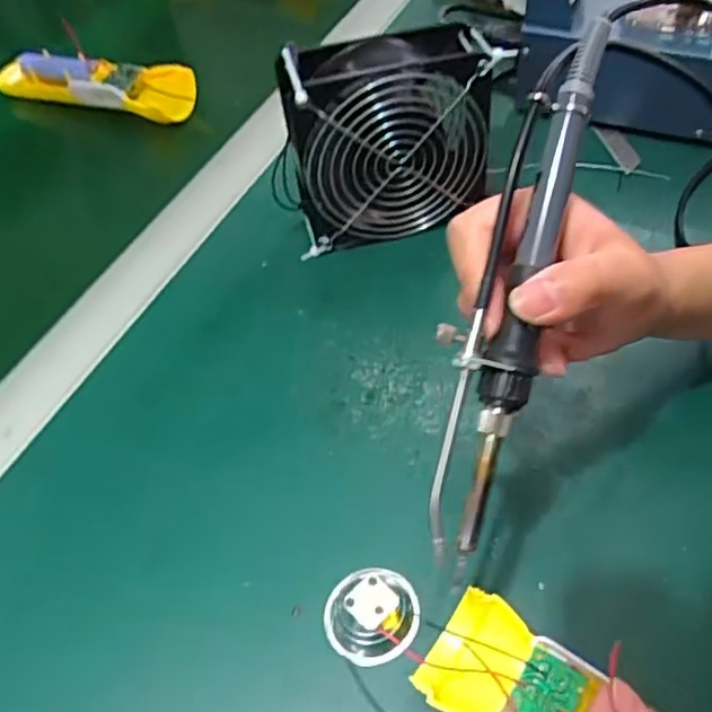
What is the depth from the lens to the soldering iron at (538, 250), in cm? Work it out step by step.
Opposite edges: (596, 19), (473, 549)
Physical size parallel to the image plane ≈ 20.0 cm
Apparent size = sqrt((596 - 473)^2 + (549 - 19)^2) = 544 px
Focal length ≈ 710 px
Depth = focal length * physical size / apparent size = 710 * 20.0 / 544 = 26.1 cm
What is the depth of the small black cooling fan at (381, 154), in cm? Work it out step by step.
Opposite edges: (277, 89), (518, 48)
Physical size parallel to the image plane ≈ 15.6 cm
Apparent size = sqrt((518 - 277)^2 + (89 - 48)^2) = 244 px
Depth = focal length * physical size / apparent size = 710 * 15.6 / 244 = 45.4 cm
